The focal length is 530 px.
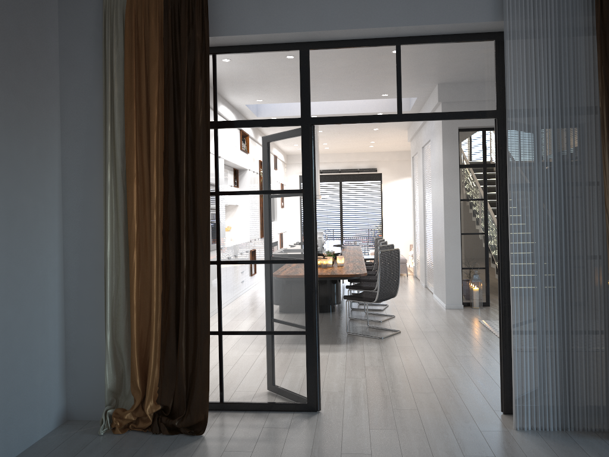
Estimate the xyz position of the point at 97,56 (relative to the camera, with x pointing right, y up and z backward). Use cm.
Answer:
(-149, 114, -378)

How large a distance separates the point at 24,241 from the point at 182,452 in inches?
65.2

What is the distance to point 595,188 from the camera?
3.41m

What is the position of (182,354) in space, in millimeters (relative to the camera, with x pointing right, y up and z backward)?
(-817, -937, -3540)

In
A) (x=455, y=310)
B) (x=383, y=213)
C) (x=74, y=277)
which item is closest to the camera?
(x=74, y=277)

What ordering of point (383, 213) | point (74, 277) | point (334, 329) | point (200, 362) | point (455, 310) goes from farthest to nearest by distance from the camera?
1. point (383, 213)
2. point (455, 310)
3. point (334, 329)
4. point (74, 277)
5. point (200, 362)

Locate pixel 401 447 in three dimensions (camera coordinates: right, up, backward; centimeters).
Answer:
(59, -143, -323)

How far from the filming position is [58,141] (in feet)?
12.4

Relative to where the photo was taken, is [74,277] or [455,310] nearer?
[74,277]

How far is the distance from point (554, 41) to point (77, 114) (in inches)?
131

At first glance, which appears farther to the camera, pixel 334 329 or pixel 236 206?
pixel 334 329

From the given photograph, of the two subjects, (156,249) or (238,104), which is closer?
(156,249)

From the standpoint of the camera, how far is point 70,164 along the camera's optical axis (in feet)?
12.5

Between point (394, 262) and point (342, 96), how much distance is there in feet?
9.70

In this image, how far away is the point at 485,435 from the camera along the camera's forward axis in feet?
11.1

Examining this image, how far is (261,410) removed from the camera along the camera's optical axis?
3.88 meters

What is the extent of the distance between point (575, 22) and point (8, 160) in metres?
3.71

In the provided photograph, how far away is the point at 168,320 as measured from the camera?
3.62 metres

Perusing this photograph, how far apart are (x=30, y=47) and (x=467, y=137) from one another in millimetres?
6240

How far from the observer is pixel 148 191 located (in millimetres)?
3656

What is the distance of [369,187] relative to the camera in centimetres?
1648

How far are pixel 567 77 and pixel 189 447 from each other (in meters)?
3.39

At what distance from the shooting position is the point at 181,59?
11.8 ft
